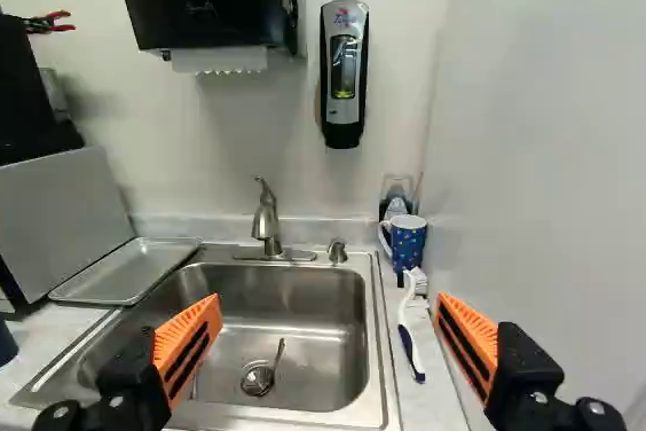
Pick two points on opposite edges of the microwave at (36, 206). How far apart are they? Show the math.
True size ≈ 29.1 cm
Edges: (18, 162), (67, 279)
Size in pixels = √((67 - 18)² + (279 - 162)²) = 127 px
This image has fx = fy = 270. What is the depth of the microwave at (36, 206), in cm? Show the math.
Distance = focal length × true size / size in pixels = 270 × 29.1 / 127 = 61.9 cm
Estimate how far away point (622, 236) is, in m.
0.172
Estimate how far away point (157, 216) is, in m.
0.906
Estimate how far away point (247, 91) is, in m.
0.737
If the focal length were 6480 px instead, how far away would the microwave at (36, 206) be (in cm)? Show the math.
Distance = focal length × true size / size in pixels = 6480 × 29.1 / 127 = 1484.8 cm
